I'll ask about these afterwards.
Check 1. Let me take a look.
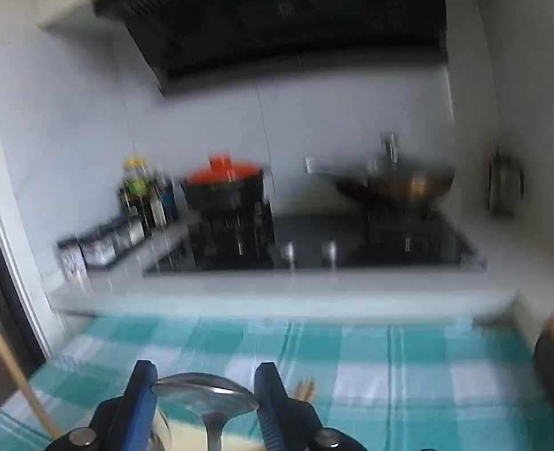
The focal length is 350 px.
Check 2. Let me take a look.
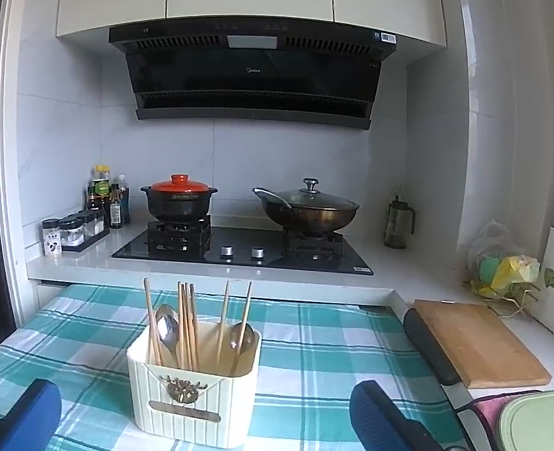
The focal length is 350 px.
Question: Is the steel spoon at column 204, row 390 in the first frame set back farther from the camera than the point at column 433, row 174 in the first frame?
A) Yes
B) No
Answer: B) No

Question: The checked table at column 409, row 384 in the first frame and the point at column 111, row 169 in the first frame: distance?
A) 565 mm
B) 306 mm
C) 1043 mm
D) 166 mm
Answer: C) 1043 mm

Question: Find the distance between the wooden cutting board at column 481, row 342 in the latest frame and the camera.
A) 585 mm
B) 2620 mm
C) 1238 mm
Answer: A) 585 mm

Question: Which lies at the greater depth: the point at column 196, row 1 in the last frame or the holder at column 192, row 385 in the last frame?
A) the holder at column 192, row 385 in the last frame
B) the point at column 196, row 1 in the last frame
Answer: B) the point at column 196, row 1 in the last frame

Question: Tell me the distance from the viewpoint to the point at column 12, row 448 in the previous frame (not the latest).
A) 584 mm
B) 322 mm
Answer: B) 322 mm

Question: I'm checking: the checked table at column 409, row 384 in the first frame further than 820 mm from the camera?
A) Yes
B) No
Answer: B) No

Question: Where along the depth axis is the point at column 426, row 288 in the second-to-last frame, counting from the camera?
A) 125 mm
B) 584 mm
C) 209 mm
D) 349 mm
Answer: B) 584 mm

